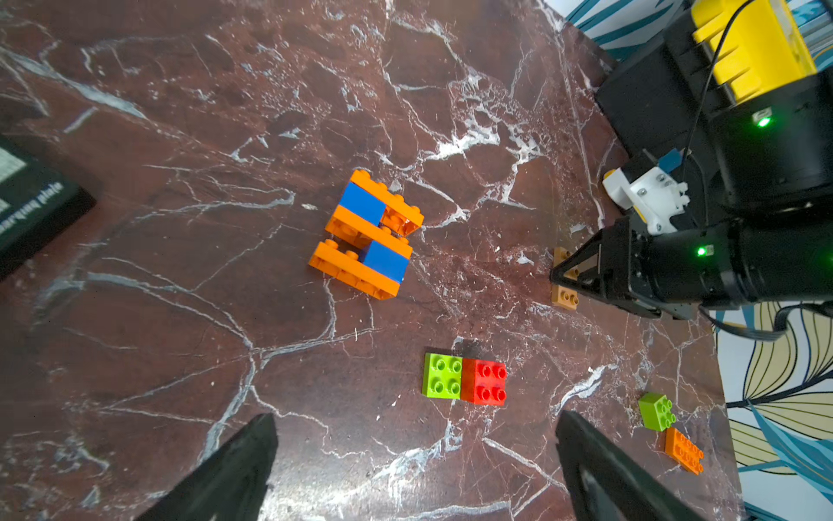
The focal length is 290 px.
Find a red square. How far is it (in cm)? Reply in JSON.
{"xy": [484, 375], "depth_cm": 23.3}
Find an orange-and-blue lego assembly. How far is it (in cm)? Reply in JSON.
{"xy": [371, 214], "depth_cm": 21.5}
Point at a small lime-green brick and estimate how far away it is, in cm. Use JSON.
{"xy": [444, 367], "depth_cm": 23.9}
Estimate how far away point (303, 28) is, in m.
0.25
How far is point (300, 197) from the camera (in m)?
0.23
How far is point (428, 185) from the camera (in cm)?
28.3
